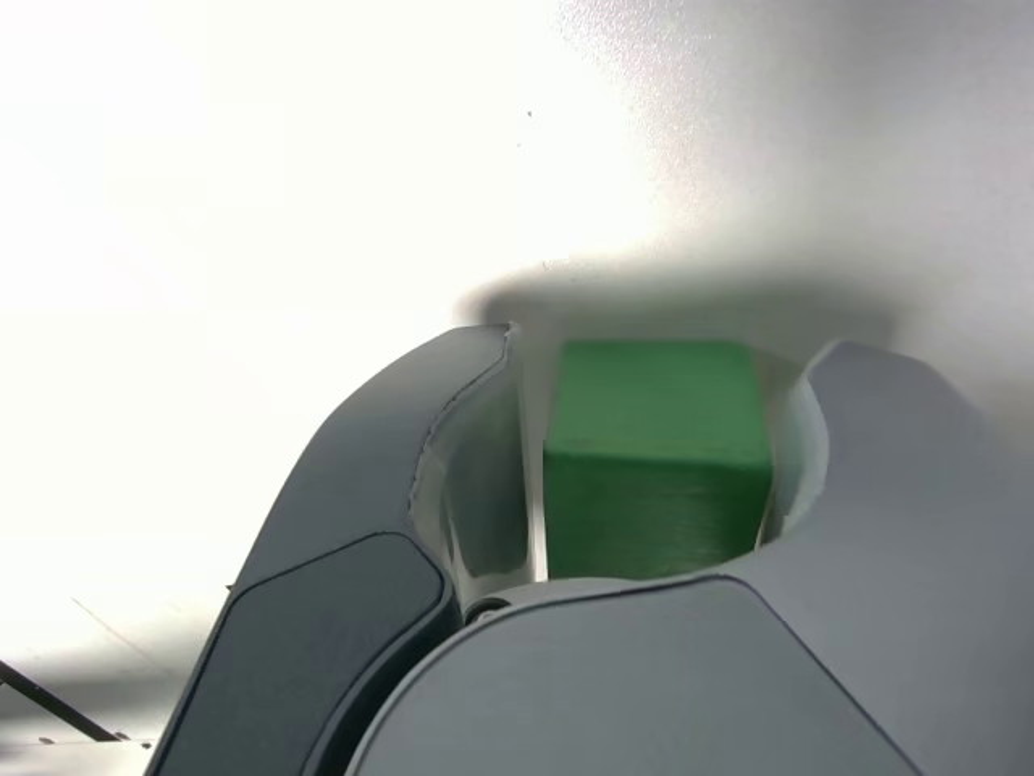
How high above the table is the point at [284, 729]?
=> It's 0.098 m up.
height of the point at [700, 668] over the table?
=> It's 0.091 m up.
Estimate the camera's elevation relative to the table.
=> It's 0.121 m up.
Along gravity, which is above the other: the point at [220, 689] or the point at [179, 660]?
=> It's the point at [220, 689].
